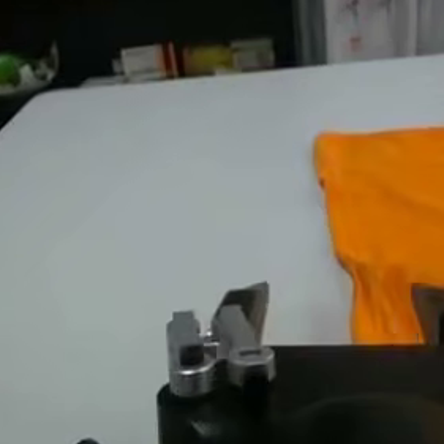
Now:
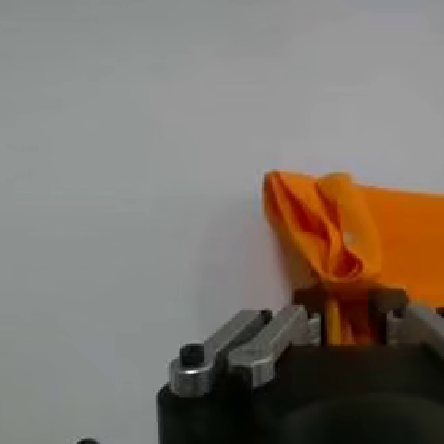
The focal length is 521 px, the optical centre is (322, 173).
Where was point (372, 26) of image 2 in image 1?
[362, 105]
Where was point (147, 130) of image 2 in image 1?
[188, 232]
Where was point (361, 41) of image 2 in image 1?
[353, 121]
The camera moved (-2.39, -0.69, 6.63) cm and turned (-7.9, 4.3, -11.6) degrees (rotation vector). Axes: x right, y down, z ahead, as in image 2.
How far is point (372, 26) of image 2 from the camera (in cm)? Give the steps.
Match in image 1: (362, 105)
Lens distortion: small
Without the rotation = (362, 105) rotated by (7.9, -4.3, 11.6) degrees = (344, 37)
Disparity in x = 344 - 372 = -28 px
Pixels from centre = 344 - 322 = 22 px
Depth = (focal length * move right - pixels from centre * move ahead) / disparity = (521 * (-2.39) - 22 * 6.63) / (-28) = (-1245.19 - 145.86) / (-28) = -1391.05 / (-28) = 49.7 cm
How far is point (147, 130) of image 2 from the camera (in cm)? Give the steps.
Match in image 1: (188, 232)
Lens distortion: small
Without the rotation = (188, 232) rotated by (7.9, -4.3, 11.6) degrees = (144, 128)
Disparity in x = 144 - 147 = -3 px, too small to triangulate
Estimated depth ~ 31.2 cm
